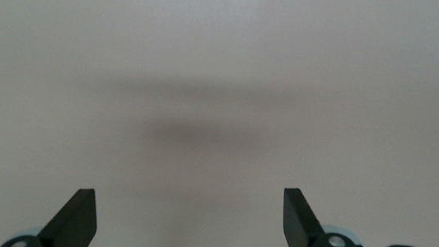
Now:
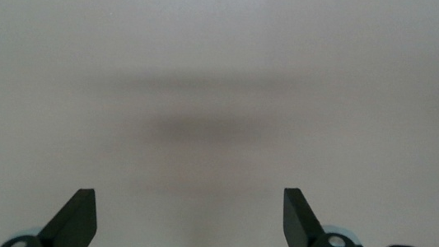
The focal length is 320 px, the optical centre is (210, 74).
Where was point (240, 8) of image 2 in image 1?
[231, 20]
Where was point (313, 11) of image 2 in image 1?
[302, 29]
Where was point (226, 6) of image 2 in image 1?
[216, 18]
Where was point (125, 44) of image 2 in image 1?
[114, 46]
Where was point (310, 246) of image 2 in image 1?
on the gripper
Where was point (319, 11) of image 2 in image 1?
[307, 30]
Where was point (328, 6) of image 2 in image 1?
[316, 25]
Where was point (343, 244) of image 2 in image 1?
on the gripper
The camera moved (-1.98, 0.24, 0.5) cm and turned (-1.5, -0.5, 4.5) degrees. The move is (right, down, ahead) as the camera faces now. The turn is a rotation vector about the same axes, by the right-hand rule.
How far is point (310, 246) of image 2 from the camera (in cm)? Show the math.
In image 1: it moves with the camera, so can't triangulate
Estimated depth ≈ 11.3 cm
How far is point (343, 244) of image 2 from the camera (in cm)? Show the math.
In image 1: it moves with the camera, so can't triangulate
Estimated depth ≈ 10.2 cm
